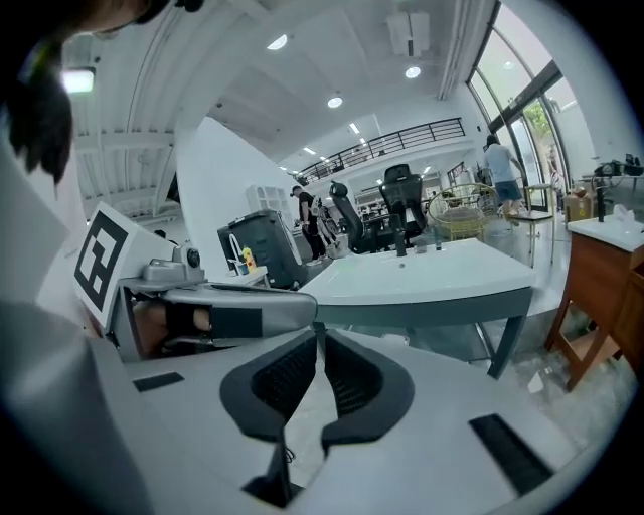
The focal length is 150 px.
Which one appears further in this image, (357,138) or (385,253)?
(357,138)

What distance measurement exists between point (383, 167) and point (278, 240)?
5199 mm

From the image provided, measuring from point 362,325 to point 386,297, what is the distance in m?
0.124

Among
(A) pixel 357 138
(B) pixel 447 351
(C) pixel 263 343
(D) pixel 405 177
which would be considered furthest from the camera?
(A) pixel 357 138

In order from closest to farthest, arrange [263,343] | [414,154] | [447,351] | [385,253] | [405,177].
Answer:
1. [263,343]
2. [447,351]
3. [385,253]
4. [405,177]
5. [414,154]

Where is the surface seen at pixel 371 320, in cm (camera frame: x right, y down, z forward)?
(14.3, 18.2, 39.4)

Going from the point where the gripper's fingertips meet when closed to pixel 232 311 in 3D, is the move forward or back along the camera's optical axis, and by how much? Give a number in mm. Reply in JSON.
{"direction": "back", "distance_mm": 28}

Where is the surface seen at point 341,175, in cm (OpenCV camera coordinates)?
(82.0, -309.9, 548.6)

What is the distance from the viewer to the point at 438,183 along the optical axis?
14.999 ft

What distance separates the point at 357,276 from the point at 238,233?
1531 mm

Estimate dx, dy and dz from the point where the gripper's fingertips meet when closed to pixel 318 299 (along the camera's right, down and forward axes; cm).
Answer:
(0.1, 8.4, 35.5)

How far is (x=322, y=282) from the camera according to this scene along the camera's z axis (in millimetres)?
582

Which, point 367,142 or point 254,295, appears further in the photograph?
point 367,142

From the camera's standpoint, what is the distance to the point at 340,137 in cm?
510.2

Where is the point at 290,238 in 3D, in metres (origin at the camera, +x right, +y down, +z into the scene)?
(-0.391, -0.211, 1.940)

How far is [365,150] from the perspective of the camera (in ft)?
16.997

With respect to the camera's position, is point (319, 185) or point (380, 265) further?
point (319, 185)

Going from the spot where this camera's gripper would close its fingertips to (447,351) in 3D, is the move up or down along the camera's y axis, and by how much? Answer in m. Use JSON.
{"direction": "down", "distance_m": 0.314}

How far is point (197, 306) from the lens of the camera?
0.247ft

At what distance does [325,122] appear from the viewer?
4.547m

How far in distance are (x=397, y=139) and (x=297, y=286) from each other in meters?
6.160

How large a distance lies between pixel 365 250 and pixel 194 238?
177.1cm

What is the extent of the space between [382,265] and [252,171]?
346.3 centimetres

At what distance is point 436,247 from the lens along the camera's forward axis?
0.539m

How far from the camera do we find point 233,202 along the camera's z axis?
2401mm

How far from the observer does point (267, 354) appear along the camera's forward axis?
7.1cm

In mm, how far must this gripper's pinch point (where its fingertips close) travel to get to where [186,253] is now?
124
